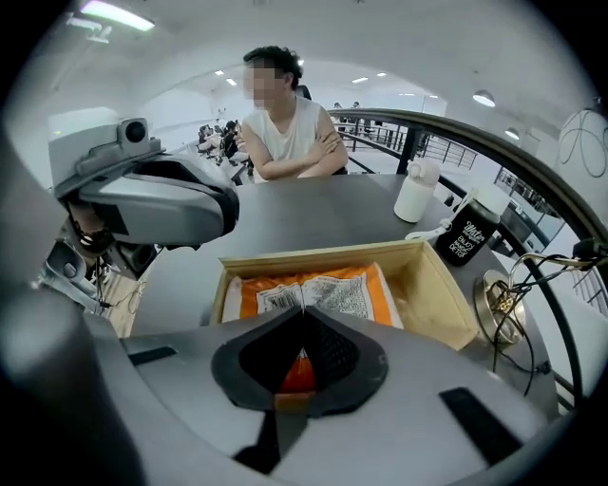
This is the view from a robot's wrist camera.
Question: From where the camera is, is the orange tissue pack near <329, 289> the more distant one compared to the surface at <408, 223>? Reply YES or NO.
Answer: NO

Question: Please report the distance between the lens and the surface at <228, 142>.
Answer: Around 263 centimetres.

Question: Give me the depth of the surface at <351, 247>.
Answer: 14 centimetres, roughly.

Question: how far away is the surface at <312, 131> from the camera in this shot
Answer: The depth is 54 centimetres.

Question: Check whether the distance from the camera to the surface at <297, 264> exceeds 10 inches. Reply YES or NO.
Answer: NO

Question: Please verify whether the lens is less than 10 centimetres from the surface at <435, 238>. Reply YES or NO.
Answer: NO

